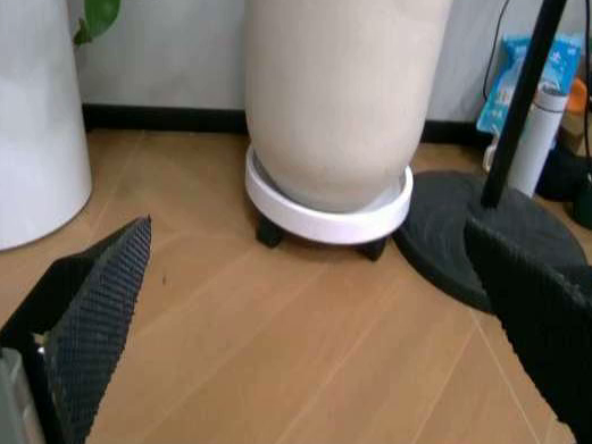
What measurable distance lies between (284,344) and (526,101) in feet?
2.024

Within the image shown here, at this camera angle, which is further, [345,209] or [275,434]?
[345,209]

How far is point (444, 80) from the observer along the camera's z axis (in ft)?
3.963

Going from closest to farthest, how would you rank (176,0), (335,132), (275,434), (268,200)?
1. (275,434)
2. (335,132)
3. (268,200)
4. (176,0)

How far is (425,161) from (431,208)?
31.5 centimetres

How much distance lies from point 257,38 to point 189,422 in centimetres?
50.9

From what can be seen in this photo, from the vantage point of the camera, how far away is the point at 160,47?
3.549 ft

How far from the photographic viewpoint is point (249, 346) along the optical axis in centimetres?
64.7

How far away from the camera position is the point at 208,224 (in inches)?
34.06

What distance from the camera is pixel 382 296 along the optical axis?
76.4 cm

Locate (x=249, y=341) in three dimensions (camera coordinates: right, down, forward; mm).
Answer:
(-84, 161, 654)

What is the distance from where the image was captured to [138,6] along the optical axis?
1.026 meters

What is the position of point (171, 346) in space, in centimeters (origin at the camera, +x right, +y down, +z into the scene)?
(-21.9, 16.4, 62.5)

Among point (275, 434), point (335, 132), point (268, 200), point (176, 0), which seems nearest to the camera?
point (275, 434)

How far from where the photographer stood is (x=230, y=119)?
3.874 feet

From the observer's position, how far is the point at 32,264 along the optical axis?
71.8 centimetres

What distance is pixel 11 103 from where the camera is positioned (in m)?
0.637

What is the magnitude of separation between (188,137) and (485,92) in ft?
3.172

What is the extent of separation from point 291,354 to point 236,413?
12.8cm

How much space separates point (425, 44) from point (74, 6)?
0.956 m

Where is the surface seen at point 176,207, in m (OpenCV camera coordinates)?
(-0.298, -0.028, 0.894)

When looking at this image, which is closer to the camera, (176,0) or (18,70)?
(18,70)
